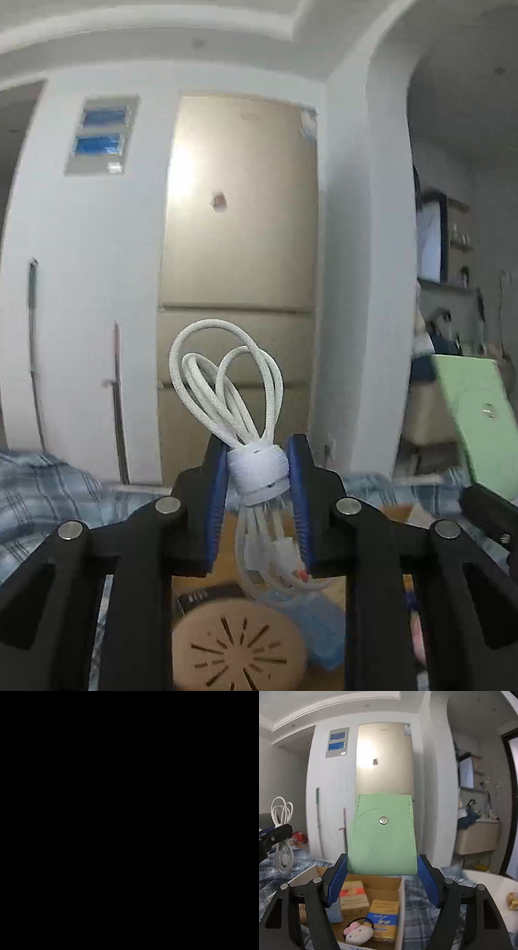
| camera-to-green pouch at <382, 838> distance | 124 mm |
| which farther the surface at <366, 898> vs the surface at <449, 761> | the surface at <449, 761> |
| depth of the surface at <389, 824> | 132 mm |
